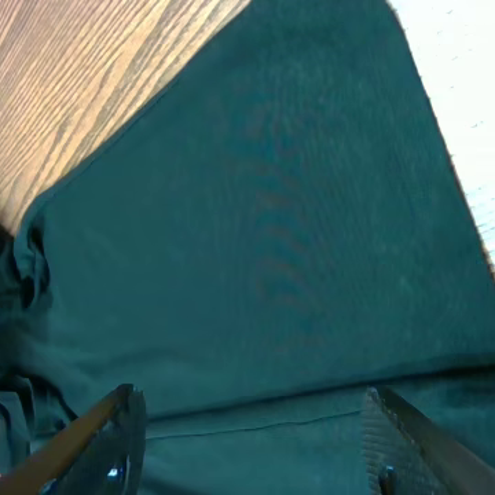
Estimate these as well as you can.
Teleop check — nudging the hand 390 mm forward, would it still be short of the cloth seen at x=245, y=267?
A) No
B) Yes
A) No
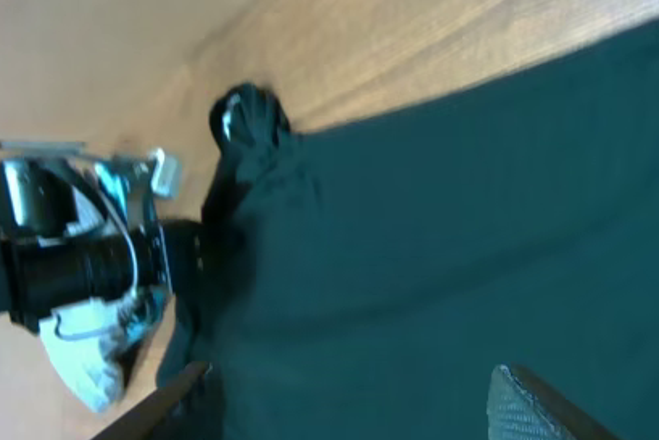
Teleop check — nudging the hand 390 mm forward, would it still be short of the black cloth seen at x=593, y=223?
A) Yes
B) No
B) No
